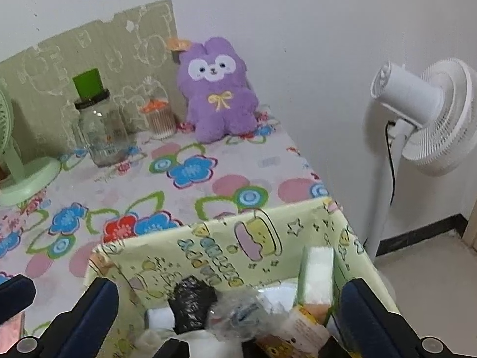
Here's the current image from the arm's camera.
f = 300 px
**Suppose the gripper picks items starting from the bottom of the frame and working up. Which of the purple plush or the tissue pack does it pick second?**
The purple plush

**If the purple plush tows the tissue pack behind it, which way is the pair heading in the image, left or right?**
Left

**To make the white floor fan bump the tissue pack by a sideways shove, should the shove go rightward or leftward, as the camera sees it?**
Leftward

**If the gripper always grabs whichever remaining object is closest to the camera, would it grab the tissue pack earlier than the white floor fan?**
Yes

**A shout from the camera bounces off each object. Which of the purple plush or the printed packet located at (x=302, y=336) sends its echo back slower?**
The purple plush

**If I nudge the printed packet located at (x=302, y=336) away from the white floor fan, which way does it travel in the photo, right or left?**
Left

